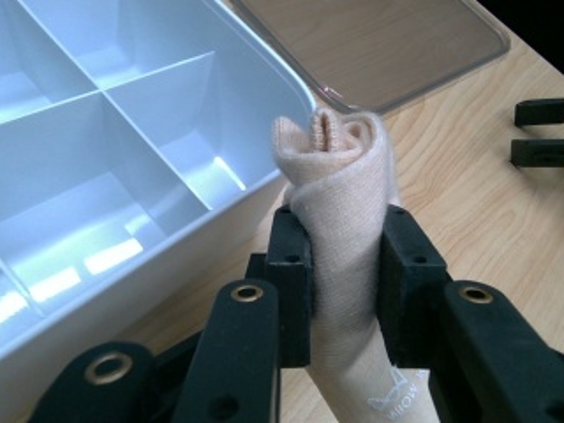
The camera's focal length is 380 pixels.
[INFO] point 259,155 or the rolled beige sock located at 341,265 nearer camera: The rolled beige sock located at 341,265.
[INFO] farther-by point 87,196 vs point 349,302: 4.0 in.
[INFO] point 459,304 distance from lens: 2.5 in.
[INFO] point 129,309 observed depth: 5.6 in.
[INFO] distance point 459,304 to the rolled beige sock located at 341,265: 1.1 in.
